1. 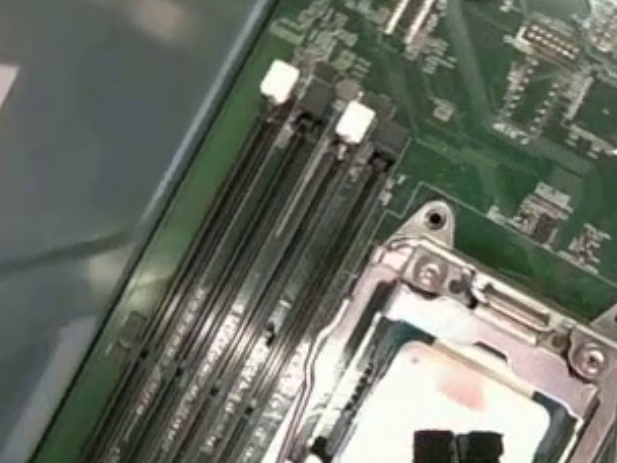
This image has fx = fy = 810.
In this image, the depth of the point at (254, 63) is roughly 21.0 cm.
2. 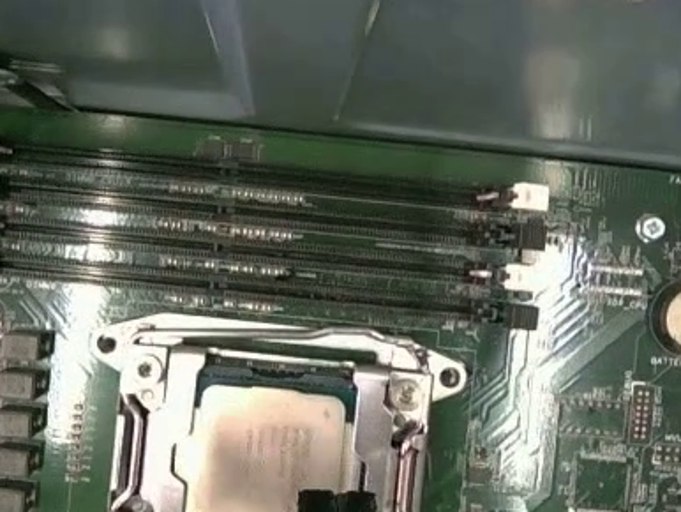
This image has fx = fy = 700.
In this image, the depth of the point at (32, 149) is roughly 18.4 cm.
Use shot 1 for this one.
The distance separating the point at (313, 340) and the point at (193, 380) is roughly 3.3 cm.
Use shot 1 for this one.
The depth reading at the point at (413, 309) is 20.4 cm.
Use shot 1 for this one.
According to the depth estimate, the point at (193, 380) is 21.7 cm from the camera.
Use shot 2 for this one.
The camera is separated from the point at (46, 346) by 18.5 cm.
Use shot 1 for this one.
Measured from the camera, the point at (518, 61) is 20.2 cm away.
